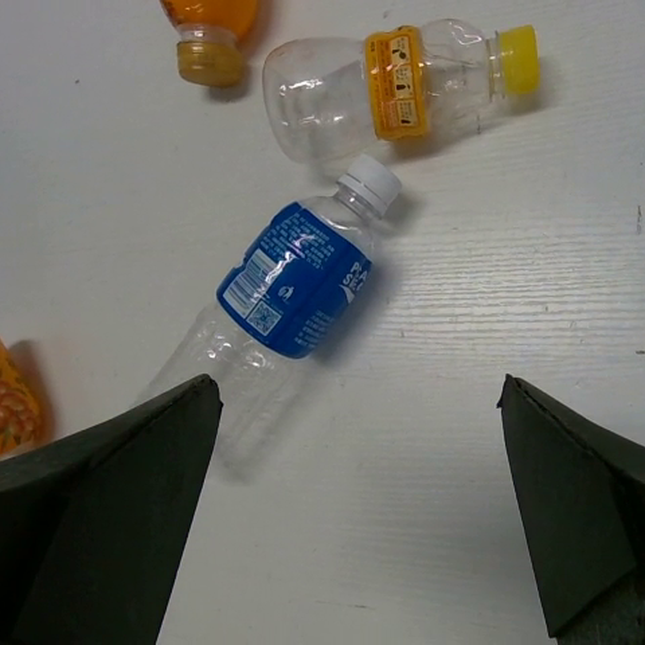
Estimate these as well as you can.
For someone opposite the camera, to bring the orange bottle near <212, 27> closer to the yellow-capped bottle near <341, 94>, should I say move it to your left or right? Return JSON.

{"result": "left"}

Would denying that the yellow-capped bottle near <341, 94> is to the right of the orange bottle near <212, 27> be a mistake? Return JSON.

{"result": "yes"}

